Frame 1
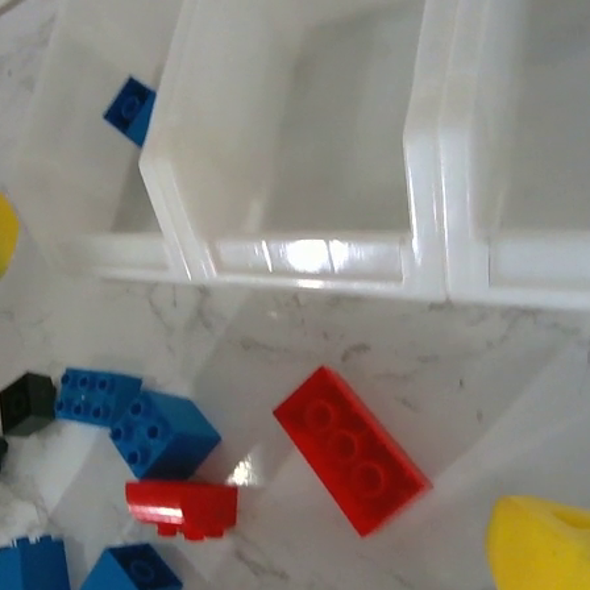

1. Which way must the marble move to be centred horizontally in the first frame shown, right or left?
Left
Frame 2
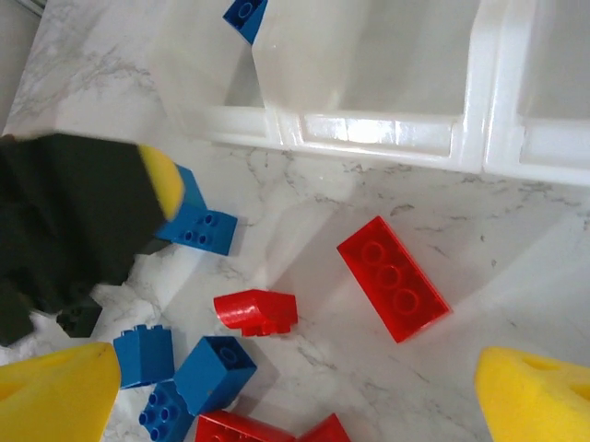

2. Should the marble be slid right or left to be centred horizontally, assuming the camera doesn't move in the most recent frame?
Left
